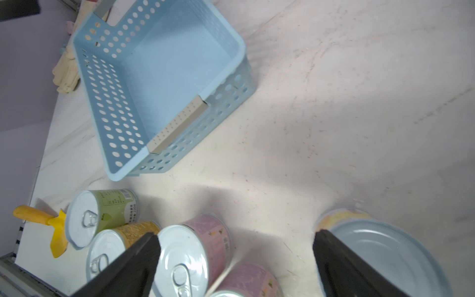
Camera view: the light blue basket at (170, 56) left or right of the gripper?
left
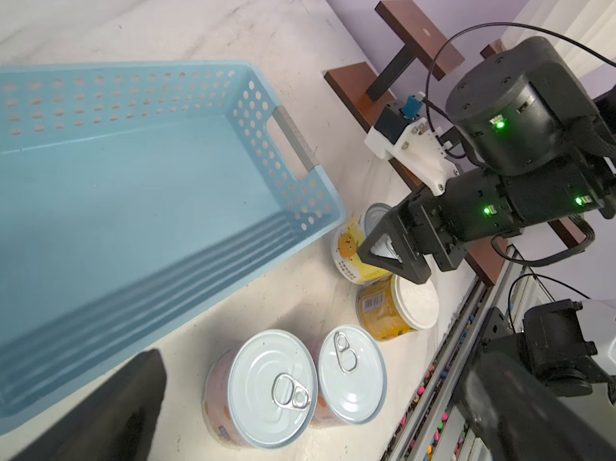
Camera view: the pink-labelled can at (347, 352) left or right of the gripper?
right
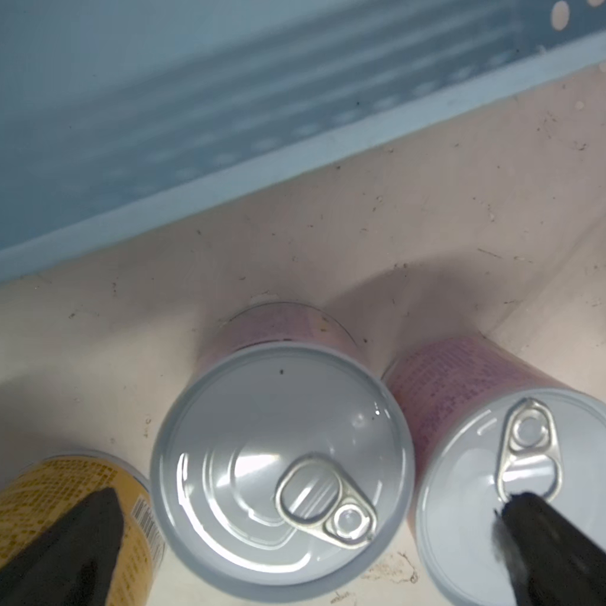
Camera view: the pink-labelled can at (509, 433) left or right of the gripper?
right
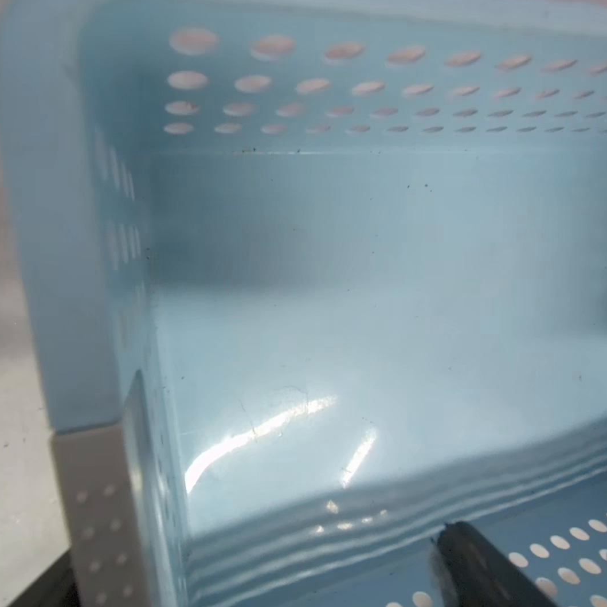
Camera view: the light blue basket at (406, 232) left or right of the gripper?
right
